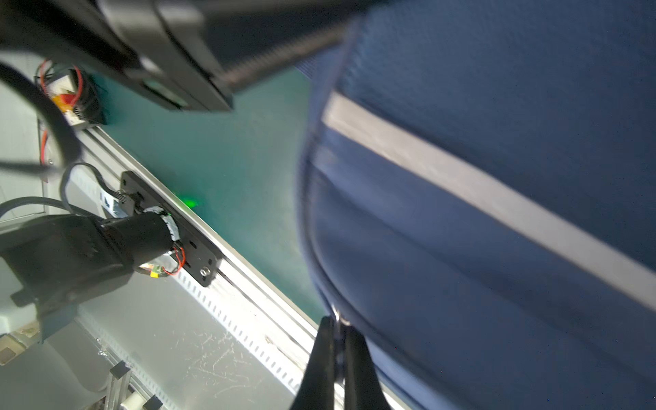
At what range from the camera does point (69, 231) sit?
0.759 ft

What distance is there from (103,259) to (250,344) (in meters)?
0.220

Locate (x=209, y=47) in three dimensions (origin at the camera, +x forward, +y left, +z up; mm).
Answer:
(54, 30, 33)

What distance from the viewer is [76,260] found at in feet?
0.727

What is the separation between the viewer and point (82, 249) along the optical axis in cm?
23.2

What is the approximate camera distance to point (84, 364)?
0.672m

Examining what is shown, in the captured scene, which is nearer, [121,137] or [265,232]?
[265,232]

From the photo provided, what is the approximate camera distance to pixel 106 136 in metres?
0.356

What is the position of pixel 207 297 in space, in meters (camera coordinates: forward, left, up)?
(0.366, 0.208, -0.149)

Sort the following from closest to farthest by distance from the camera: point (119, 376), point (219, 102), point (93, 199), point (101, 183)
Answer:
point (219, 102) < point (101, 183) < point (93, 199) < point (119, 376)

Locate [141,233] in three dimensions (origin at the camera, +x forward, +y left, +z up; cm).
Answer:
(29.4, 25.1, -4.2)

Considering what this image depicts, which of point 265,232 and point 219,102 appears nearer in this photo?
point 219,102

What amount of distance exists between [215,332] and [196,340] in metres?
0.064

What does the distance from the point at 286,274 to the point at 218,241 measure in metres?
0.110

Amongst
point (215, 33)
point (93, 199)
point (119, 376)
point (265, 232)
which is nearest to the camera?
point (215, 33)

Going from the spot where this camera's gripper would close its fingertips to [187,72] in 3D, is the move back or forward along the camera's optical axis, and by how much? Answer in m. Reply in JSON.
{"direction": "back", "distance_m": 0.035}

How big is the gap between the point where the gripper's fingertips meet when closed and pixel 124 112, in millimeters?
420

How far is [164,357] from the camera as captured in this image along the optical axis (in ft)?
1.561

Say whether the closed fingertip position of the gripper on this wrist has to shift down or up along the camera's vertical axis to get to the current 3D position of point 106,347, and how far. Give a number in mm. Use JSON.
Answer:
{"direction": "down", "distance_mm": 299}

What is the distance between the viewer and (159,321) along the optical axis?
445mm

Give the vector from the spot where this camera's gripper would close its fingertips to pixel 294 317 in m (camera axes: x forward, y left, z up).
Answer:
(0.214, 0.057, -0.100)

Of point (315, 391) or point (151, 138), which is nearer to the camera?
point (315, 391)

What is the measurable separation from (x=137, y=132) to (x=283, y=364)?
1.247 feet

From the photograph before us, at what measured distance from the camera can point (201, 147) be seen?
11.52 inches

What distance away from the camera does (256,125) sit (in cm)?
25.3

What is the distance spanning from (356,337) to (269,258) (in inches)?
9.47

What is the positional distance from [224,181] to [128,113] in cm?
18.3
